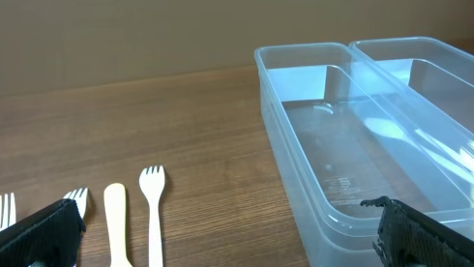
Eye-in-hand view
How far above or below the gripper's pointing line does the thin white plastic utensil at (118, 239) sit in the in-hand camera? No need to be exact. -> 17 centimetres down relative to the gripper axis.
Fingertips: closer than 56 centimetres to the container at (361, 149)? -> Yes
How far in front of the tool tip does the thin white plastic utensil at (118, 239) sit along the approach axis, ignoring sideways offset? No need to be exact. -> The thin white plastic utensil at (118, 239): 14 centimetres.
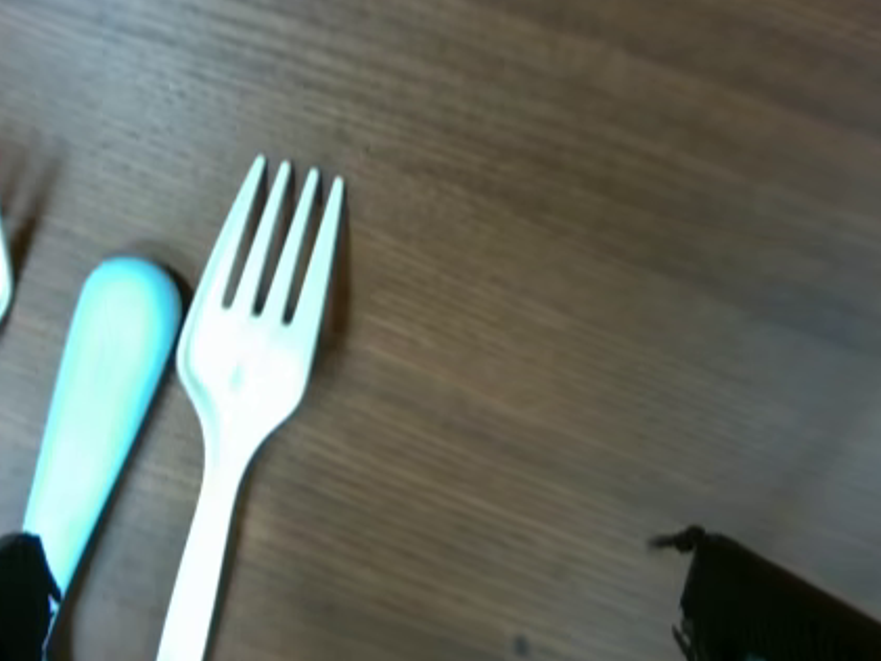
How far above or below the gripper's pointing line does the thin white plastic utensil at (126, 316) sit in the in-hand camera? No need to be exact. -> 1 centimetre up relative to the gripper axis.
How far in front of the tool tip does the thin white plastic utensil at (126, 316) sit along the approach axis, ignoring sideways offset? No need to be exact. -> The thin white plastic utensil at (126, 316): 6 centimetres.
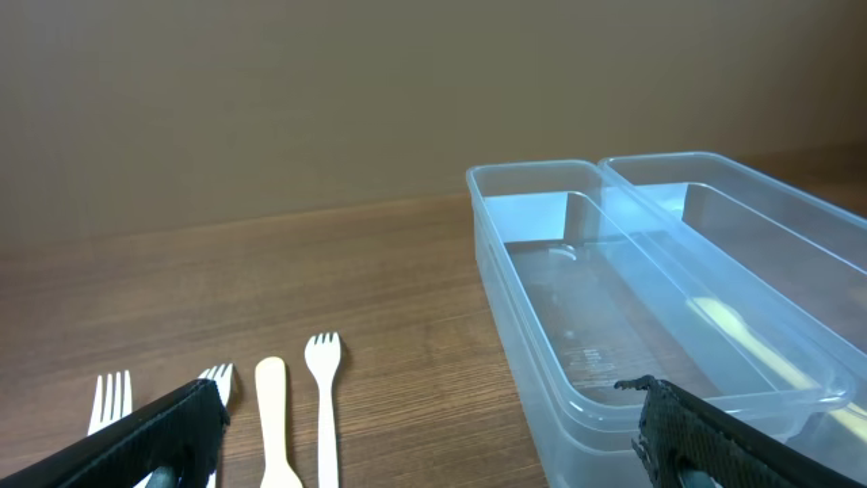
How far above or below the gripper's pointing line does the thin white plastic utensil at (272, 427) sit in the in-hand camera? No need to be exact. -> 17 centimetres down relative to the gripper axis.
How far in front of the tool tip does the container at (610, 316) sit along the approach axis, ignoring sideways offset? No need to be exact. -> The container at (610, 316): 25 centimetres.
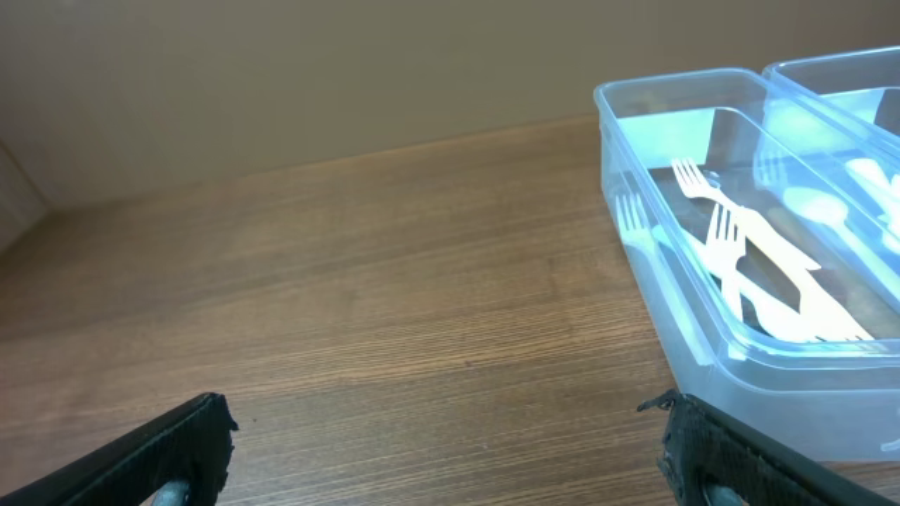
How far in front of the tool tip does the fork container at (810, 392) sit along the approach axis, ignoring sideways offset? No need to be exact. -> The fork container at (810, 392): 7 centimetres.
